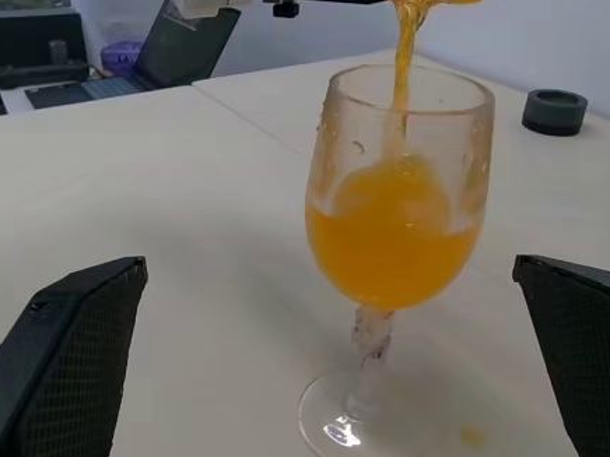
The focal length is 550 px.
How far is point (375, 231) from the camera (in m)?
0.198
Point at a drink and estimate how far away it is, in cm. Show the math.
Location: (386, 242)
Edge pixels: (328, 276), (447, 197)
Size in pixels = sqrt((447 - 328)^2 + (276 - 197)^2) = 143 px
Physical size ≈ 5.6 cm
Distance = focal length * physical size / size in pixels = 550 * 5.6 / 143 = 21.5 cm
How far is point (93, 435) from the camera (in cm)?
7.6
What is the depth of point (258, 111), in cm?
66.5
